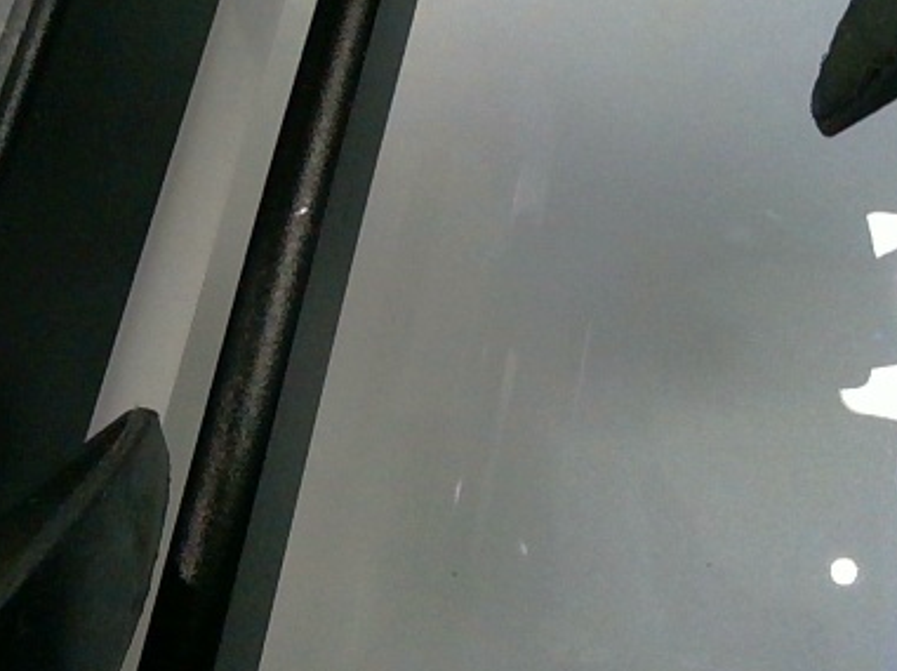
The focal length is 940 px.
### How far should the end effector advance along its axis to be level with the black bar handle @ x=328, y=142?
About 0.4 inches.

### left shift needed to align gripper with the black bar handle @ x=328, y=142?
yes

